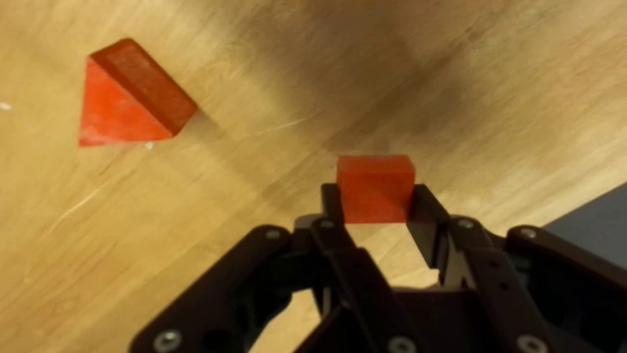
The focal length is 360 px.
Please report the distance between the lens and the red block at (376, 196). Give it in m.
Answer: 0.163 metres.
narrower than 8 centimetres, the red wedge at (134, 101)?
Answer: Yep.
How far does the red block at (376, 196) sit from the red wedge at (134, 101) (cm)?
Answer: 11.3 centimetres.
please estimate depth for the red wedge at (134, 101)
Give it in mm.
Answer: 154 millimetres.
